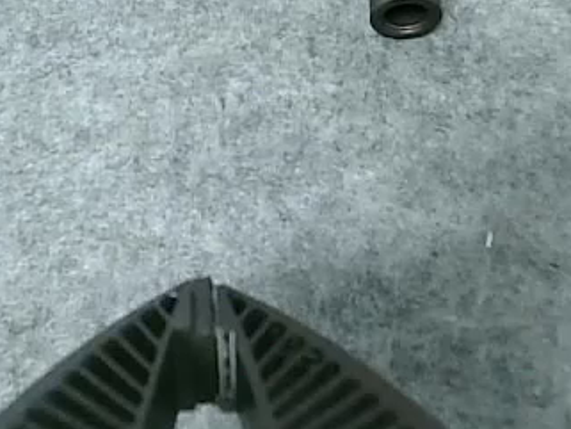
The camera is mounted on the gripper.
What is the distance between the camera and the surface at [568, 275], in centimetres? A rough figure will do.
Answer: 18 cm
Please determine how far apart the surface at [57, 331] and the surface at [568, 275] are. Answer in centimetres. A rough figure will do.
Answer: 12 cm
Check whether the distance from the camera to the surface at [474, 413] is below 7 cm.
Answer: no
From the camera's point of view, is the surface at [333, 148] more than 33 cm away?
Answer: no
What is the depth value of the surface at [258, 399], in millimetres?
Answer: 102 mm
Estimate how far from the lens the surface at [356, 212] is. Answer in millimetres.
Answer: 191 mm
